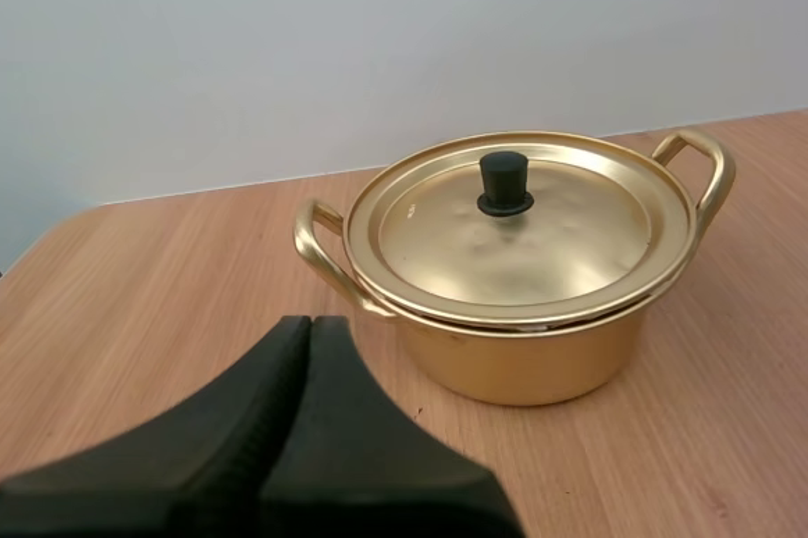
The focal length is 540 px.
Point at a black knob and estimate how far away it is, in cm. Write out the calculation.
Location: (502, 181)
Edge pixels: (505, 150), (505, 216)
Apparent span = 216 - 150 = 66 px
Physical span ≈ 3.2 cm
Depth = focal length × physical span / apparent span = 540 × 3.2 / 66 = 26.2 cm
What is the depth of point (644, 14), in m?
0.426
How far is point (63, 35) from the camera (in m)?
0.444
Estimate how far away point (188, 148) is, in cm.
49.6
